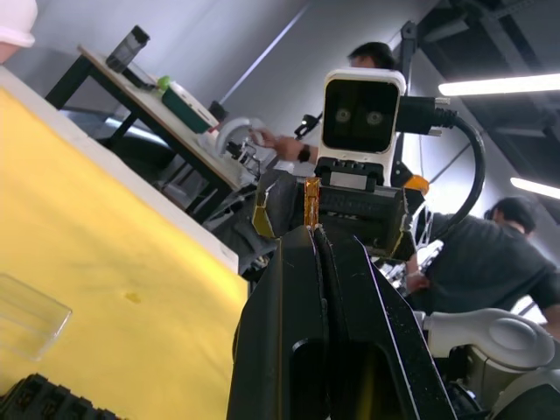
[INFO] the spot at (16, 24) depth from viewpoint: 56.2 centimetres.
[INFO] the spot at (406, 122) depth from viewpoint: 20.1 centimetres.
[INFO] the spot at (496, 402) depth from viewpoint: 28.6 centimetres.
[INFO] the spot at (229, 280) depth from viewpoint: 60.4 centimetres.
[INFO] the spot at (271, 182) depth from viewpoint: 18.3 centimetres.
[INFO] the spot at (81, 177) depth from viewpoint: 51.1 centimetres.
